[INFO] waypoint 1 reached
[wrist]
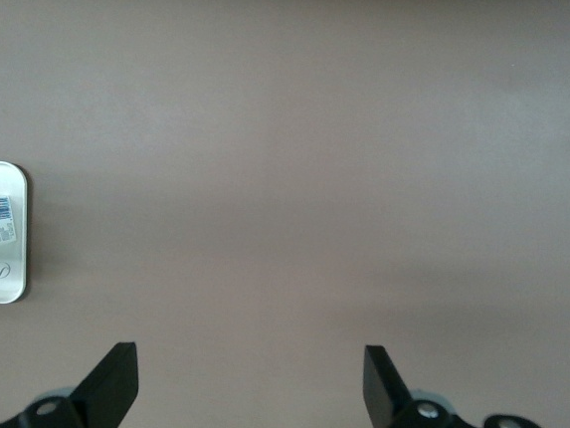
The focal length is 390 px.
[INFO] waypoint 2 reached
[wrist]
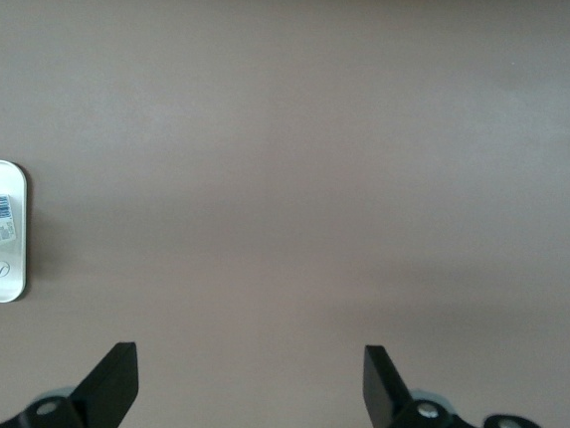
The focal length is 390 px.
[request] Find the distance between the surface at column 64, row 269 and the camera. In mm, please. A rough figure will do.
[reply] 592
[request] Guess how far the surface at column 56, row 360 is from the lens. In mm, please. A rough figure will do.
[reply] 608
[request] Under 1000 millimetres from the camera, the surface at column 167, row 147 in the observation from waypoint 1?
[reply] Yes.
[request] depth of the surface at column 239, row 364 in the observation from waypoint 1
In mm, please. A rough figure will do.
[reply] 609
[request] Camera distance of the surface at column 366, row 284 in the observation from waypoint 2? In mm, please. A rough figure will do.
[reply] 597
